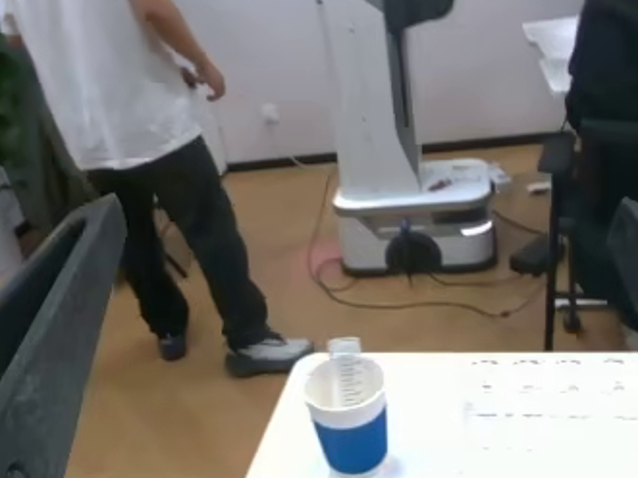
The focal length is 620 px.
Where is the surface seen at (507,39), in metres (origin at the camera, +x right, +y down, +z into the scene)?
(0.971, -1.025, 3.194)

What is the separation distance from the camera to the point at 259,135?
3659 millimetres

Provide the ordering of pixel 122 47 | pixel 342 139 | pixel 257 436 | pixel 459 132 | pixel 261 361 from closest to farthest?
pixel 122 47, pixel 257 436, pixel 261 361, pixel 342 139, pixel 459 132

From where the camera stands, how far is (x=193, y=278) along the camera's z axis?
8.485ft

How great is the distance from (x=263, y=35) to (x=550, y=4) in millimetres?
1476

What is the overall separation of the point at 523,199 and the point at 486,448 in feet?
7.792

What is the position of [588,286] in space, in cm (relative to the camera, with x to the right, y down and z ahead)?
(52.0, 9.1, 119.5)

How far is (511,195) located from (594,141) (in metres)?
1.863

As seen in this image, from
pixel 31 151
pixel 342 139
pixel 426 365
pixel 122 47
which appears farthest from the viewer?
pixel 31 151

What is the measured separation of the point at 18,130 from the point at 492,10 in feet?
7.606

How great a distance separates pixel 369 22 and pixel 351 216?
2.188ft

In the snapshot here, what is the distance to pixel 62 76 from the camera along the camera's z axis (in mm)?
1524

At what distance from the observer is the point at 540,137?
3428mm

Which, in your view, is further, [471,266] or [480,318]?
[471,266]

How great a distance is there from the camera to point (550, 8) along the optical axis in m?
3.073

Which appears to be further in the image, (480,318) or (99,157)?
(480,318)

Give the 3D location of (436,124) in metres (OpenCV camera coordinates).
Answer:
(0.659, -0.642, 3.492)

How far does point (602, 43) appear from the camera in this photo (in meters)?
1.039

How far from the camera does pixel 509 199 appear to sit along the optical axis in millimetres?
2812

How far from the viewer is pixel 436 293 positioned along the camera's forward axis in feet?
7.083

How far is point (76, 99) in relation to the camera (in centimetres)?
153.2

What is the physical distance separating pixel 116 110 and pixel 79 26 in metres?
0.209

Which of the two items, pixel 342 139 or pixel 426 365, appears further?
pixel 342 139
